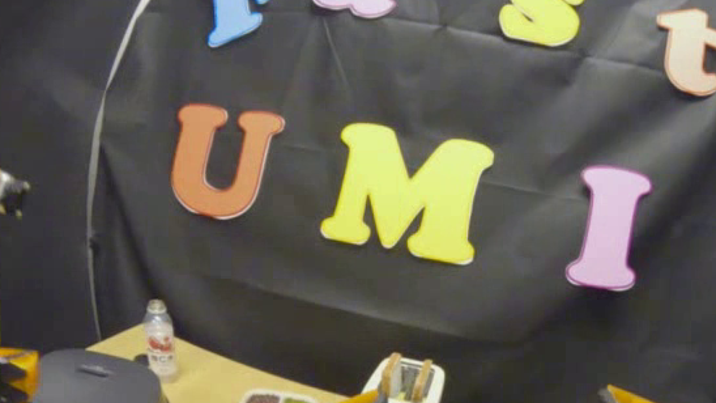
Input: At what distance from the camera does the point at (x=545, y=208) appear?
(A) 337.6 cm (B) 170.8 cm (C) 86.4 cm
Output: C
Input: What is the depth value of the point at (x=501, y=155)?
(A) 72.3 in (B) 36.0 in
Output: B
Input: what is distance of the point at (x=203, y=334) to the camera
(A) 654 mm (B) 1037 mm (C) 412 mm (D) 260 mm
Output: B
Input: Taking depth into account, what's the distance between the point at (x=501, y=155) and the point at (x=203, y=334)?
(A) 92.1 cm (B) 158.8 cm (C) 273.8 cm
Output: A
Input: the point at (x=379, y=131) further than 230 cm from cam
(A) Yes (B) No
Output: B
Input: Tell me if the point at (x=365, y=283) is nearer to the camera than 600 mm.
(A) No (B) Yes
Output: A
